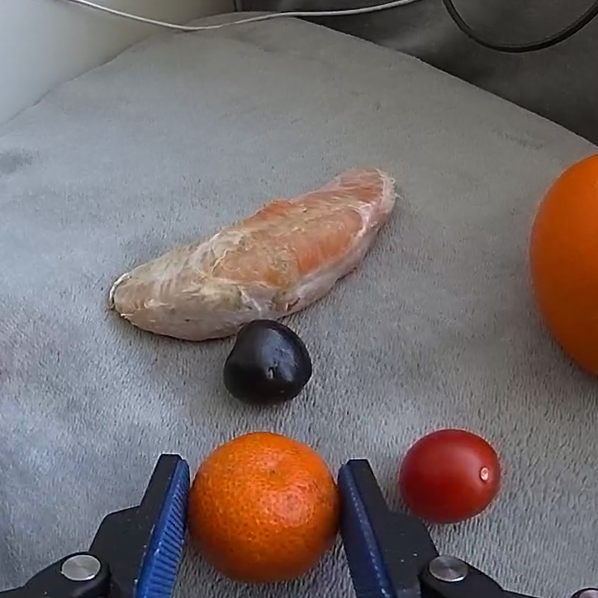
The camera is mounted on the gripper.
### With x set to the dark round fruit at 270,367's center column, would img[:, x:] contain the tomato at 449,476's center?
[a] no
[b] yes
[b]

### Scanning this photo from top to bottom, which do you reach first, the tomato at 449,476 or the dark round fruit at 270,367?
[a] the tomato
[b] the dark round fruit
[b]

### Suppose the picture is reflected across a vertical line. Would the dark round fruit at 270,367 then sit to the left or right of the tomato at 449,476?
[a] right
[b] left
[a]

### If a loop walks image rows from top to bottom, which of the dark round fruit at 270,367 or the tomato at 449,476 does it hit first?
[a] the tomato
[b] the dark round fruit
[b]

